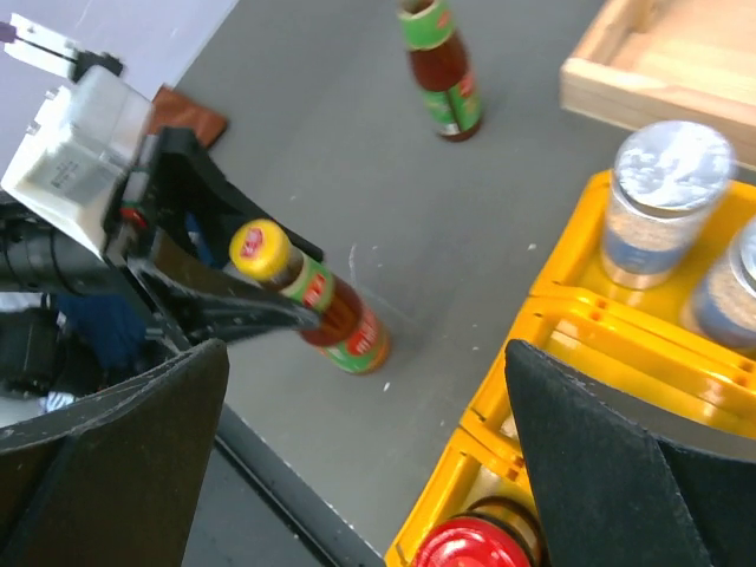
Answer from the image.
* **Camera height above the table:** 416mm
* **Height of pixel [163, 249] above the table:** 265mm
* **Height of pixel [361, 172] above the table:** 0mm
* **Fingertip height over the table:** 280mm
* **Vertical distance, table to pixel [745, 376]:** 78mm
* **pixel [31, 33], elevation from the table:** 337mm
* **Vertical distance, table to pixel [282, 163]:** 0mm
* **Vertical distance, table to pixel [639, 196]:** 151mm
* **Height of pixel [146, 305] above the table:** 241mm
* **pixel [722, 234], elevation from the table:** 28mm
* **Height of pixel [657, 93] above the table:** 52mm
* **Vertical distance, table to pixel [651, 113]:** 31mm
